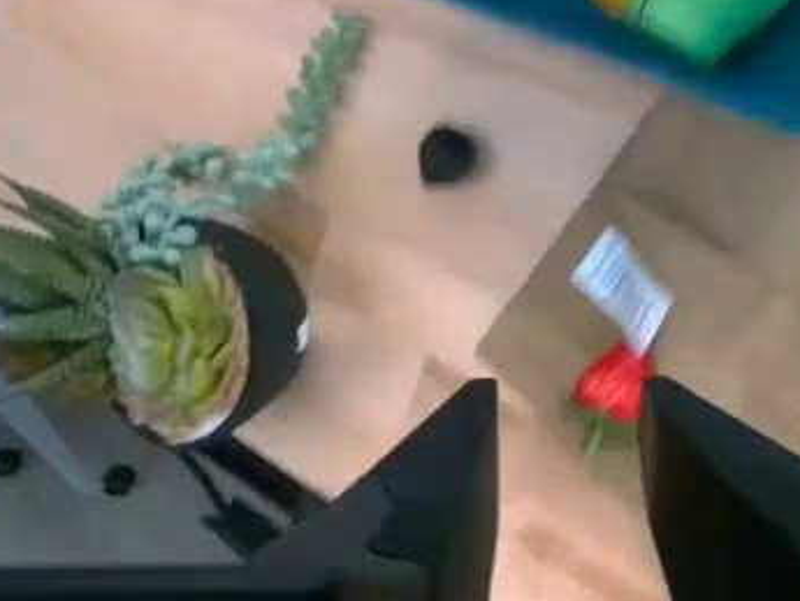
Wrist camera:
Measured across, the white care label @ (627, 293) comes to 1 in.
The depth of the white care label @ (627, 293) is 11 in.
